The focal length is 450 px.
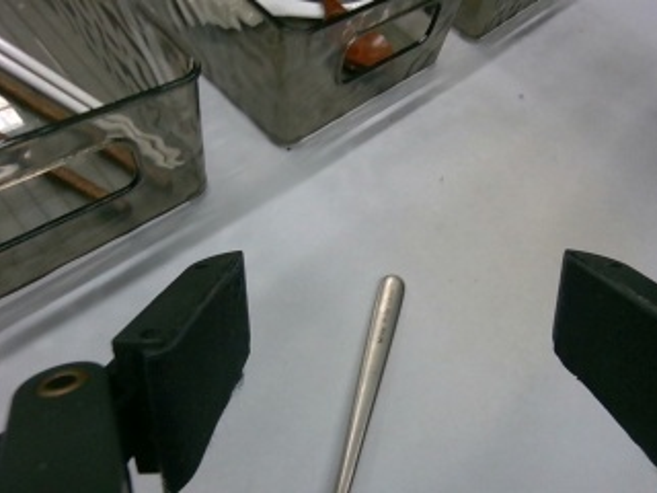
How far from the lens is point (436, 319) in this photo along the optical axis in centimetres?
22.2

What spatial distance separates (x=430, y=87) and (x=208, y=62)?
147mm

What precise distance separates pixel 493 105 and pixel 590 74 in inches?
4.36

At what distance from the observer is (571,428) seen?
0.204 metres

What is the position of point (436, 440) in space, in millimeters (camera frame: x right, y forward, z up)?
(48, 194, -86)

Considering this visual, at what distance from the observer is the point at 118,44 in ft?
0.750

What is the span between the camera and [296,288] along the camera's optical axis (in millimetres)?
220

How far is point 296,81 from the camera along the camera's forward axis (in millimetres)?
219

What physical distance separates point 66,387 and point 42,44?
0.274 meters

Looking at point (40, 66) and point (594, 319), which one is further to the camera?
point (40, 66)

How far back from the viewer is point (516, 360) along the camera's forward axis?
0.217m

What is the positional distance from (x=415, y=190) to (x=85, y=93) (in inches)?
7.51

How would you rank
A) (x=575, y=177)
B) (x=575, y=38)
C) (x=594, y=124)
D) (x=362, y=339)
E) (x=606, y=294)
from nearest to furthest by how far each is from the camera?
(x=606, y=294)
(x=362, y=339)
(x=575, y=177)
(x=594, y=124)
(x=575, y=38)

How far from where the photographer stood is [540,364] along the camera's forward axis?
0.218m

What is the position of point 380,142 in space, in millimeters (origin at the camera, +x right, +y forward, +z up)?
(33, 275, 64)

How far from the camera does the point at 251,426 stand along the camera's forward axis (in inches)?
7.35

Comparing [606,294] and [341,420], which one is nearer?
[606,294]
